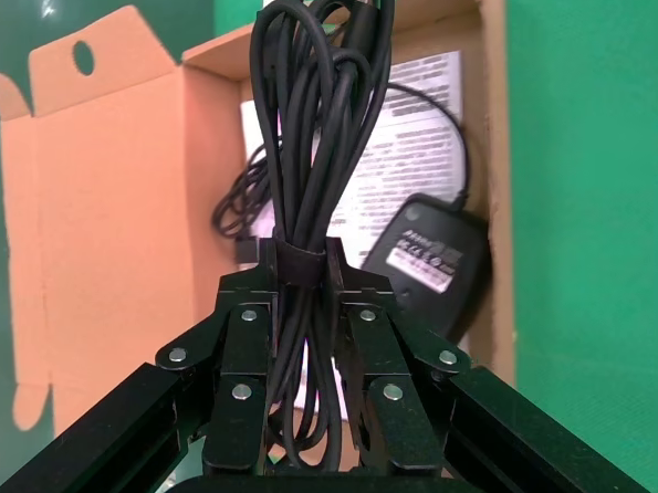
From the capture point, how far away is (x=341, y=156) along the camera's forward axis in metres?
0.139

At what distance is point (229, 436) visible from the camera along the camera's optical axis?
83 mm

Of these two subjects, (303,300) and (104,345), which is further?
(104,345)

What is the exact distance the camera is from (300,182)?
5.72 inches

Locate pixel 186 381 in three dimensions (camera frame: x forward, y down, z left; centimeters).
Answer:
(10.0, 2.9, 3.1)

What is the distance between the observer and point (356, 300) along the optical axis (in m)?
0.131

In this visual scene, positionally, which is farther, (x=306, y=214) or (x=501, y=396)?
(x=306, y=214)

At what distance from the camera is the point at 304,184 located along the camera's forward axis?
14.6 centimetres

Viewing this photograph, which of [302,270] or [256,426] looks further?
[302,270]

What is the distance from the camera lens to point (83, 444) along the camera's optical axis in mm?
80

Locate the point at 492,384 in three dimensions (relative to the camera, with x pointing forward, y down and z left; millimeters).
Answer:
(104, 29, -34)

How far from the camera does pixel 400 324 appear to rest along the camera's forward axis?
12.4 centimetres

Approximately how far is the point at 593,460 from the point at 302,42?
120mm

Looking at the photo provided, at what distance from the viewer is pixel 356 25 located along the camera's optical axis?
0.457 ft

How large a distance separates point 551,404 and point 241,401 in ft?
0.657

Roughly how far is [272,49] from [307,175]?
0.039m
